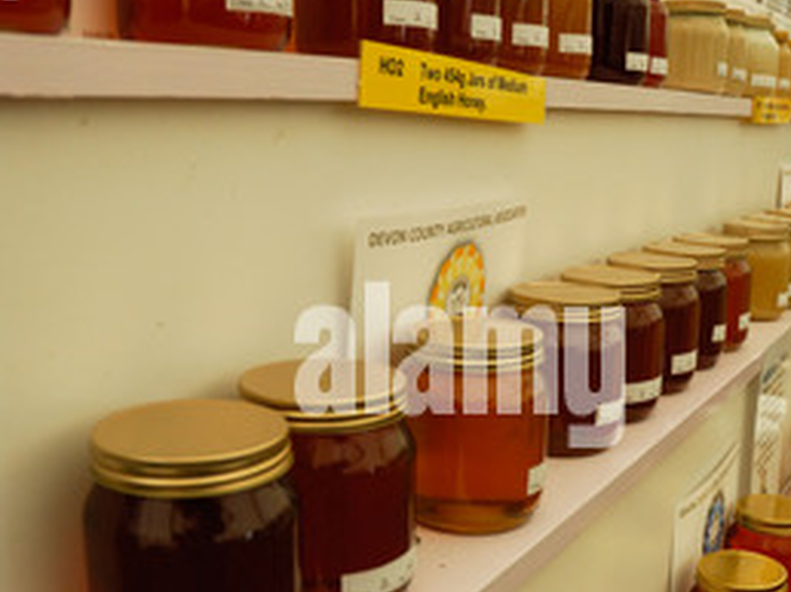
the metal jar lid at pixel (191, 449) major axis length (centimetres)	7.2
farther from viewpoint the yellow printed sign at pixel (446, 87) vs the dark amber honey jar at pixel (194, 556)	yellow printed sign
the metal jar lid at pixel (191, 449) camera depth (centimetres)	50.8
